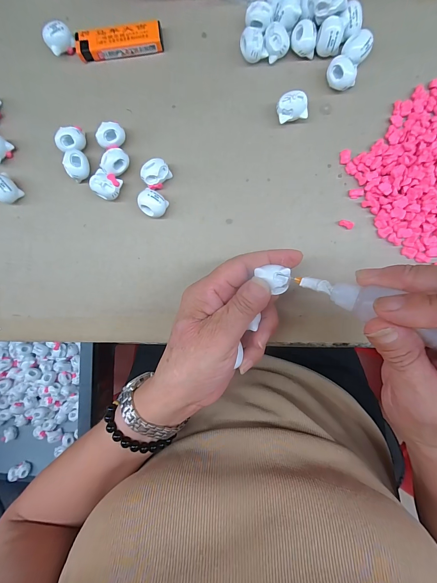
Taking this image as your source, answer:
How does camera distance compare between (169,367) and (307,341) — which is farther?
(307,341)

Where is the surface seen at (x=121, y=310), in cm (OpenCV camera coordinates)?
(-9.5, 1.9, 26.5)

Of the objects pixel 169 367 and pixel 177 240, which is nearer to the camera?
pixel 169 367

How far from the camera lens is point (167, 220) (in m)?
0.26

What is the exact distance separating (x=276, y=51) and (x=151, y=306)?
25.9cm

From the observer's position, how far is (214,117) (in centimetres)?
25.8

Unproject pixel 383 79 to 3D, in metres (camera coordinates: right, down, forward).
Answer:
(0.153, -0.197, 0.249)

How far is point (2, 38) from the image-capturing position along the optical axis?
0.28 m

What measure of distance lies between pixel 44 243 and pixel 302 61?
0.983 feet

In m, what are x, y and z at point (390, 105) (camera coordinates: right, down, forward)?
(0.155, -0.167, 0.242)

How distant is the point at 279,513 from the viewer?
0.18 m

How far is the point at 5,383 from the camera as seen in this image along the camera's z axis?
0.50 m

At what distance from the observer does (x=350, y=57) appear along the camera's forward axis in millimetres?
229

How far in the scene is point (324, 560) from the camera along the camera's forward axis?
16.0 centimetres

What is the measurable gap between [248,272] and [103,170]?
0.17m

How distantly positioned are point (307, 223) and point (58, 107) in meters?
0.27

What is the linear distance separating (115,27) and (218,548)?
422 millimetres

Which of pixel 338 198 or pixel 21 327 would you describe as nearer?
pixel 338 198

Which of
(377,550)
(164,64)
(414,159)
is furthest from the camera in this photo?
(164,64)

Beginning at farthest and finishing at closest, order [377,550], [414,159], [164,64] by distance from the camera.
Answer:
[164,64] → [414,159] → [377,550]

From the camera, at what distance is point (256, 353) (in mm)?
213

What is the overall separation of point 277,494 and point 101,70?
1.312 ft

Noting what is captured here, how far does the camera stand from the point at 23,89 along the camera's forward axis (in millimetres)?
273
